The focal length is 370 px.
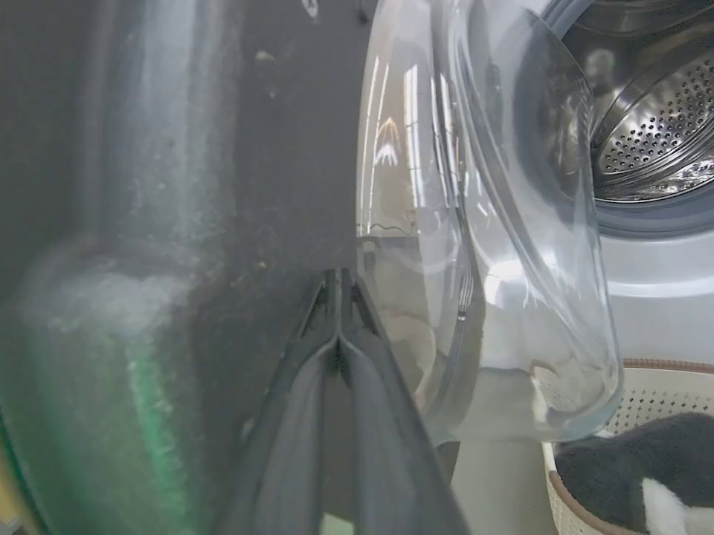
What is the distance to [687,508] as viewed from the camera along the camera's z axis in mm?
388

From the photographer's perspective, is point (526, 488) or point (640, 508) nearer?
point (640, 508)

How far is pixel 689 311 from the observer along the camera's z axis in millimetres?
477

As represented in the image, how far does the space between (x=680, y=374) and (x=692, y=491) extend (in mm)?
155

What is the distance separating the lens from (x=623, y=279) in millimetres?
500

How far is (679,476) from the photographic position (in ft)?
1.31

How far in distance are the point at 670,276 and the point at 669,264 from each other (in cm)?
1.9

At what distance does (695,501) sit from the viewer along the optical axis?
0.39m

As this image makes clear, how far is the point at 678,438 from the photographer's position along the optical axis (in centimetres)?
43.0

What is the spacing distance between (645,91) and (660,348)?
1.560ft

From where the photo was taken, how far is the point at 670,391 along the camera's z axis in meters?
0.50

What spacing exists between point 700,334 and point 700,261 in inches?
4.26

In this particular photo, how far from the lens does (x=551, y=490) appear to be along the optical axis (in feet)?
1.33

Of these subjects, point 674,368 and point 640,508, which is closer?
point 640,508

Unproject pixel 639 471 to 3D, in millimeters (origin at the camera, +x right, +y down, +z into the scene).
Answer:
(331, 240, 422)

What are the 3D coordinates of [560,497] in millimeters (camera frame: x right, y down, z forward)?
(216, 246, 386)

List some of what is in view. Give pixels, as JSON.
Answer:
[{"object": "door", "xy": [172, 186]}]

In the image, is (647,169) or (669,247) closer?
(669,247)
